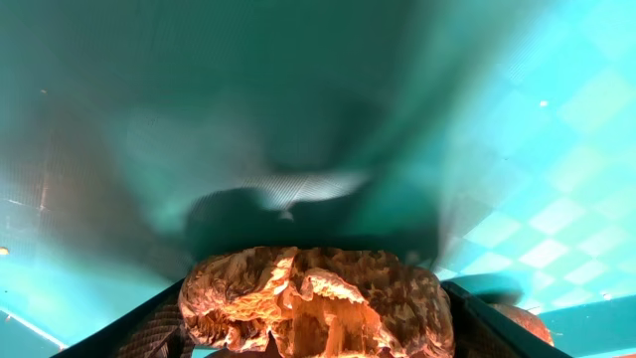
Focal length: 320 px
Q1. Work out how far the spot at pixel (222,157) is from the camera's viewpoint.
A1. About 6.9cm from the camera.

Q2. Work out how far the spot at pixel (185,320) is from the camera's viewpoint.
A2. About 7.7cm from the camera.

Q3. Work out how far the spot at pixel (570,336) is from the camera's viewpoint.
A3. About 11.9cm from the camera.

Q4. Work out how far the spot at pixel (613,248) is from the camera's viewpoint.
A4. About 9.9cm from the camera.

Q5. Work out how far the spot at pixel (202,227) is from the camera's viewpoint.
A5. About 8.1cm from the camera.

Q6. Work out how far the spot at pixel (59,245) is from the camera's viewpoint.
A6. About 8.2cm from the camera.

